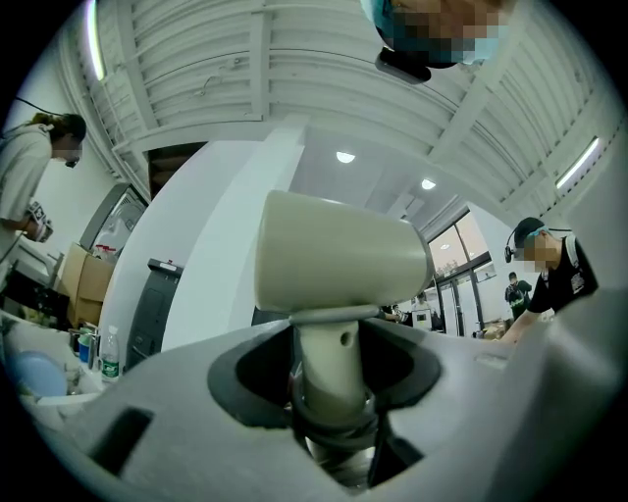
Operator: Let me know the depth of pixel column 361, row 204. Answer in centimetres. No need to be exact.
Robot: 586 cm.
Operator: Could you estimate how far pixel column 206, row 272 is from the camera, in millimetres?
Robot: 415 mm.
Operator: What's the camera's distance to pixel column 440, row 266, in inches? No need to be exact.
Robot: 197 in.
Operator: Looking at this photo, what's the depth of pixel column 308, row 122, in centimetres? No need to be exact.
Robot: 112 cm.
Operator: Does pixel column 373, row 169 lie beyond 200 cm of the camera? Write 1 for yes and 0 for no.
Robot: 1
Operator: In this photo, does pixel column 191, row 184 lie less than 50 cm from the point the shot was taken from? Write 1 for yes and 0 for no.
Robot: 0
